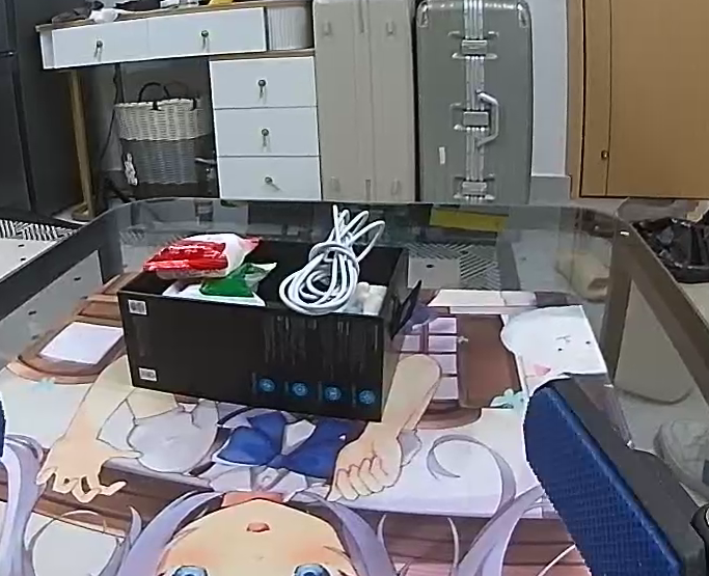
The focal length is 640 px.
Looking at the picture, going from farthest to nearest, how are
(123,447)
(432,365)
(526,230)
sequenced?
1. (526,230)
2. (432,365)
3. (123,447)

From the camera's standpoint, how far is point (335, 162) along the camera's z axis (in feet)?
6.400

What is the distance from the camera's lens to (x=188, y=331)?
0.395 metres

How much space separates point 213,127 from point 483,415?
1774mm

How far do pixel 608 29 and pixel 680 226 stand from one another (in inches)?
49.53

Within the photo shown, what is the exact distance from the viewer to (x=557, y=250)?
0.704 m

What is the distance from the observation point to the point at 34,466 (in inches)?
13.18

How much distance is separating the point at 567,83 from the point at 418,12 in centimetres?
76.2

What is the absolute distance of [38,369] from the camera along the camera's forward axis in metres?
0.435

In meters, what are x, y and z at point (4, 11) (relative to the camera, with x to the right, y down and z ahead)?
(-1.219, -0.957, 1.842)

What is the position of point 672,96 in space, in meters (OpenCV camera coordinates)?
(1.232, -0.678, 2.134)

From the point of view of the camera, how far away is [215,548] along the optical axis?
290 millimetres

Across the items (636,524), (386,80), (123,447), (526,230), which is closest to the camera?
(636,524)

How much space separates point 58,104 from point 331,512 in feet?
7.516

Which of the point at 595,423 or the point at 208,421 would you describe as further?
the point at 208,421

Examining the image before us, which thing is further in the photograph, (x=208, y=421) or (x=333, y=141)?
(x=333, y=141)

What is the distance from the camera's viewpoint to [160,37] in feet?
6.088

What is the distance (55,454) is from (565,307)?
414 millimetres

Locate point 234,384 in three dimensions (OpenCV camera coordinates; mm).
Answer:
(-76, 63, 404)

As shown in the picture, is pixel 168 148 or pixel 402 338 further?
pixel 168 148

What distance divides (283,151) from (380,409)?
1.675 meters

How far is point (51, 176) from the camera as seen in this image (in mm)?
2187

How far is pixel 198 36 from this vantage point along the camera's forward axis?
1840 millimetres
